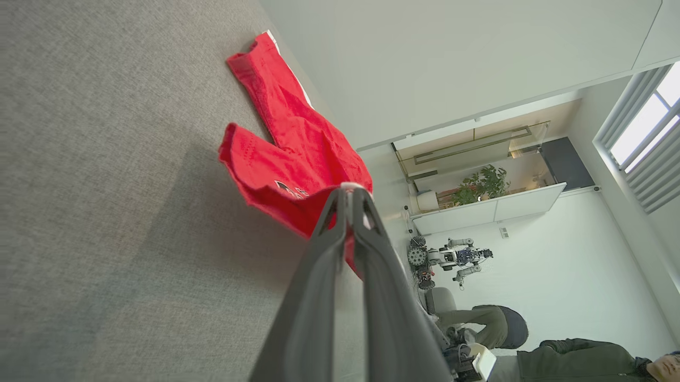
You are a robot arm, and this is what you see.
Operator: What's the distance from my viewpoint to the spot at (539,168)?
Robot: It's about 336.1 centimeters away.
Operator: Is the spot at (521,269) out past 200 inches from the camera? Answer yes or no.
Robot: No.
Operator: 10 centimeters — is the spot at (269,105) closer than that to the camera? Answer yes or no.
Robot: No.
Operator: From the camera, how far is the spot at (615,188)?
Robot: It's roughly 262.3 centimeters from the lens.
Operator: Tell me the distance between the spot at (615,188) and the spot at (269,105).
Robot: I'd say 383.7 centimeters.
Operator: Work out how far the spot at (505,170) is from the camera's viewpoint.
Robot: Roughly 358.5 centimeters from the viewpoint.
